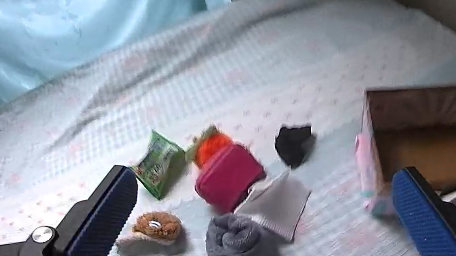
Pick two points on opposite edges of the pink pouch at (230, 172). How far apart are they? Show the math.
Actual span: about 9.9 cm
Endpoints: (206, 201), (249, 152)
Span in pixels = sqrt((249 - 206)^2 + (201 - 152)^2) = 65 px
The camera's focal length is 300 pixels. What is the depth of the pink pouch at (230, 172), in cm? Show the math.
Distance = focal length * actual span / span in pixels = 300 * 9.9 / 65 = 45.7 cm
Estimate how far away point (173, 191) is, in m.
0.478
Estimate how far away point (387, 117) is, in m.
0.475
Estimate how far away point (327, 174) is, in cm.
46.8
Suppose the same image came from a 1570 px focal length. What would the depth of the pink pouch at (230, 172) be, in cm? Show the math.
Distance = focal length * actual span / span in pixels = 1570 * 9.9 / 65 = 239.1 cm
